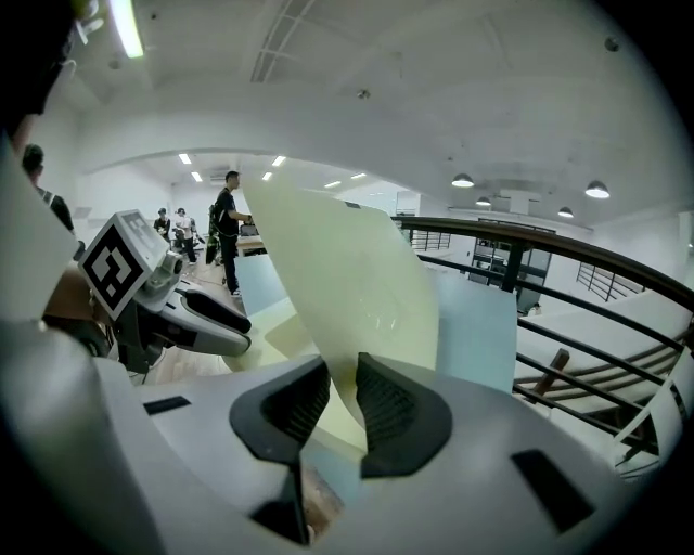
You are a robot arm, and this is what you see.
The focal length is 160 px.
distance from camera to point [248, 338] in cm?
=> 16.4
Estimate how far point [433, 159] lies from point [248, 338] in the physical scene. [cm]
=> 544.0
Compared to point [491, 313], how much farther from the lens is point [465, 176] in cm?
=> 263.7
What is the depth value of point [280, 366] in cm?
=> 7.9
